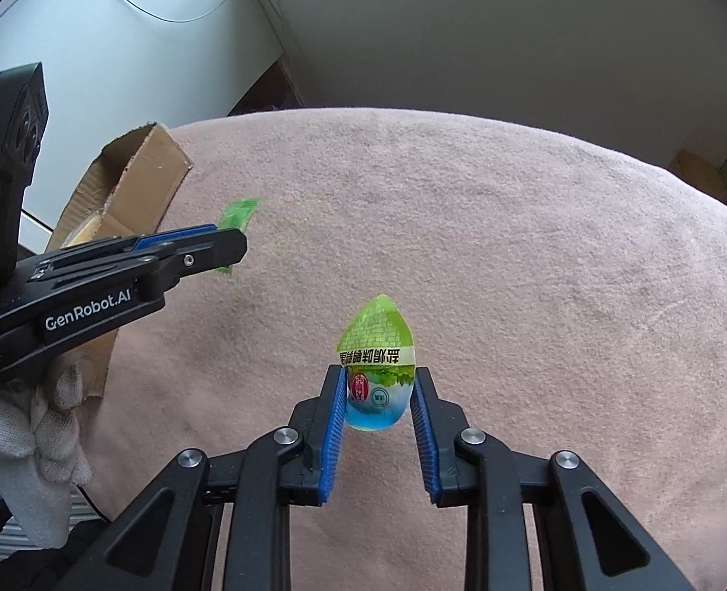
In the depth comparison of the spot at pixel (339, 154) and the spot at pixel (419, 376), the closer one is the spot at pixel (419, 376).
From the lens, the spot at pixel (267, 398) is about 17 centimetres away.
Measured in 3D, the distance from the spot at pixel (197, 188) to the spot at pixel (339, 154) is 14 centimetres.
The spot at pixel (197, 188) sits 25 centimetres from the camera.
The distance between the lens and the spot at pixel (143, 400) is 19 centimetres.
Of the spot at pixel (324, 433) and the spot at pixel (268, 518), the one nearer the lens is the spot at pixel (268, 518).
